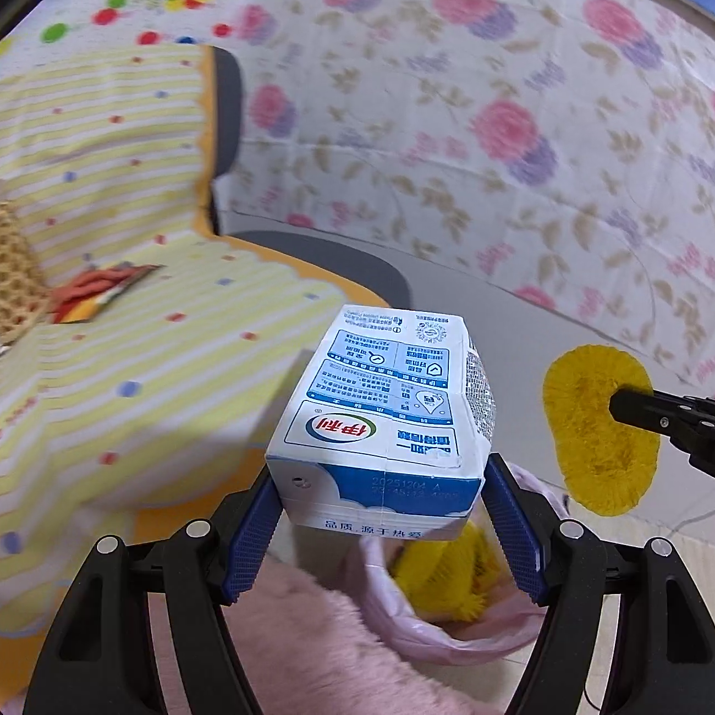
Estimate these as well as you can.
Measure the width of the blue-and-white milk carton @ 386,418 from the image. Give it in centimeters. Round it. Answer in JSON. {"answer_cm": 7}
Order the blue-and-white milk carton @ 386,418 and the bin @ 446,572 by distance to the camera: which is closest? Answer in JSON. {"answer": "blue-and-white milk carton"}
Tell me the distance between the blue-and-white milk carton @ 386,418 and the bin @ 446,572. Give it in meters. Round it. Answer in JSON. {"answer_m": 0.44}
